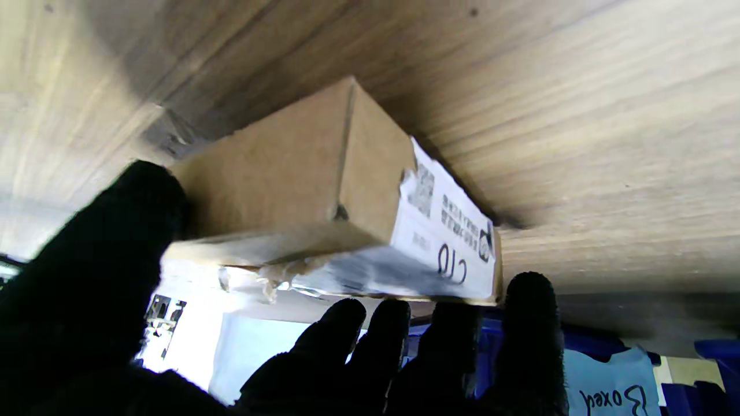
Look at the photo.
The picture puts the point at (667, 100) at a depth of 7.3cm.
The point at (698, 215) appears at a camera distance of 10.9cm.
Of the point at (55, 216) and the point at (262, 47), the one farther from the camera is the point at (55, 216).
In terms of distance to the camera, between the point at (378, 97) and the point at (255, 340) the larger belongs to the point at (255, 340).
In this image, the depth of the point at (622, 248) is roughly 14.0cm.
